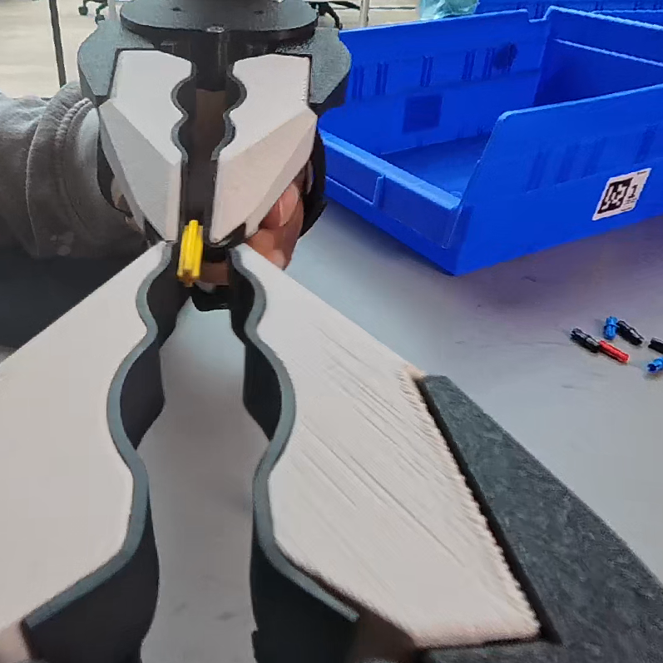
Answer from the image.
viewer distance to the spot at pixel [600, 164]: 0.433m
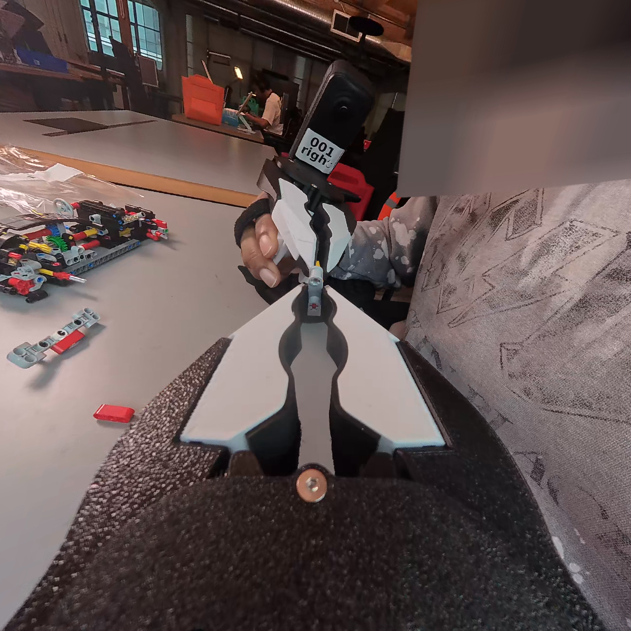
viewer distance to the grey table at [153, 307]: 0.292m
